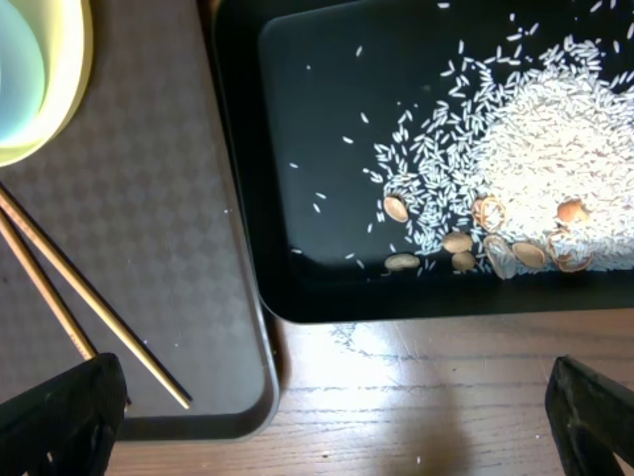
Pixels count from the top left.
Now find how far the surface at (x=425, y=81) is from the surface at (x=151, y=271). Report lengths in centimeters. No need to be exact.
about 23 centimeters
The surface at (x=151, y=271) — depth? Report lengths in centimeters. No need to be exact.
about 31 centimeters
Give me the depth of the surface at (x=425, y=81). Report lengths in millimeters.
about 242 millimeters
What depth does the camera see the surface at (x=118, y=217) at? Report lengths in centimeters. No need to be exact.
about 31 centimeters
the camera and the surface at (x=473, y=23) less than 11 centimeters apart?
no
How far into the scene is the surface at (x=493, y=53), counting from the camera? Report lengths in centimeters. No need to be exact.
about 23 centimeters
